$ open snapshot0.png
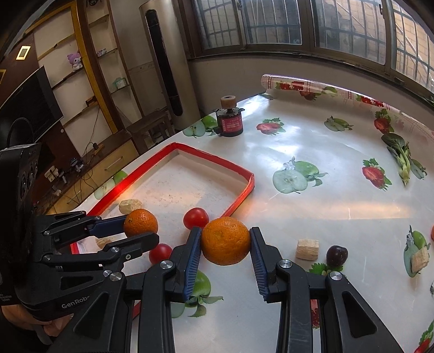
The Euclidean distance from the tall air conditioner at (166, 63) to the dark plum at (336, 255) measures 197 cm.
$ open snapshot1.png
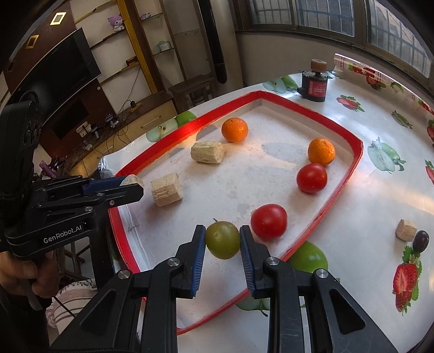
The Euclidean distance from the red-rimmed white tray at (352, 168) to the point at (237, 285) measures 17 cm.
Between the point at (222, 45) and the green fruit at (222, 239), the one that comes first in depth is the green fruit at (222, 239).
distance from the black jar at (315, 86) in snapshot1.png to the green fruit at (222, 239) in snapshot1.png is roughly 33 cm
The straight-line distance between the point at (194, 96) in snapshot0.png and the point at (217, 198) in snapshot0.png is 193 cm.
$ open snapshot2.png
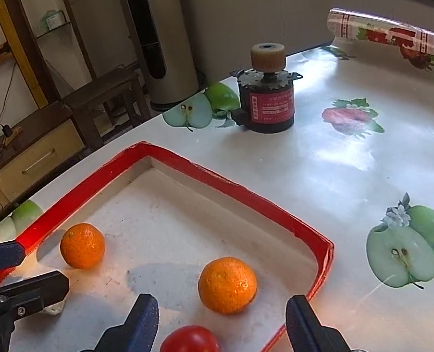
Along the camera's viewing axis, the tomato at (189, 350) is 13 cm out.
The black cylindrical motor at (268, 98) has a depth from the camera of 28 cm.
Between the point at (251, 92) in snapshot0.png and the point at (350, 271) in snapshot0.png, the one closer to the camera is the point at (350, 271) in snapshot0.png.
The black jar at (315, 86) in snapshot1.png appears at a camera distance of 25 cm.
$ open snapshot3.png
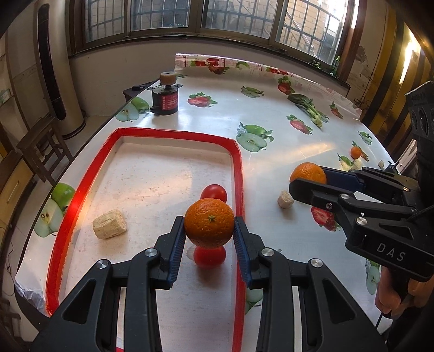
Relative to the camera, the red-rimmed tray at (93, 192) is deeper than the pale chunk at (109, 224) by 4 cm.
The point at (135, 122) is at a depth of 31 cm.
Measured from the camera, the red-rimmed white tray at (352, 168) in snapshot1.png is 14 cm away.
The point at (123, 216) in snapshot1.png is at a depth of 19 cm.
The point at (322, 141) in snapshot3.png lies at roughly 35 cm from the camera.
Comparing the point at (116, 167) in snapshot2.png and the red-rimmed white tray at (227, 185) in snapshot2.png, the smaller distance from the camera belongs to the red-rimmed white tray at (227, 185) in snapshot2.png.
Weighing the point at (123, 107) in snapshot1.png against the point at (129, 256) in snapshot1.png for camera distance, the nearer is the point at (129, 256) in snapshot1.png.
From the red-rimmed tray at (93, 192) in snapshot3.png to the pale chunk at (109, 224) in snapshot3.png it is 8 cm.
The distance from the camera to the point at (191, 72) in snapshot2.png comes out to 196 cm.
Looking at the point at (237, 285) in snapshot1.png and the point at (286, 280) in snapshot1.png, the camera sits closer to the point at (286, 280) in snapshot1.png.
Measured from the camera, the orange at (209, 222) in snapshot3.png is 10 cm away.
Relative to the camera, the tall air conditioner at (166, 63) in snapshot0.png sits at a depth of 149 cm.
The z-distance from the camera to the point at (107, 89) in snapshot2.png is 135 cm.
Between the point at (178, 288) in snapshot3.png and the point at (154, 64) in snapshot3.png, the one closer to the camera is the point at (178, 288) in snapshot3.png.
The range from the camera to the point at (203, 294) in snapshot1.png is 13 cm.
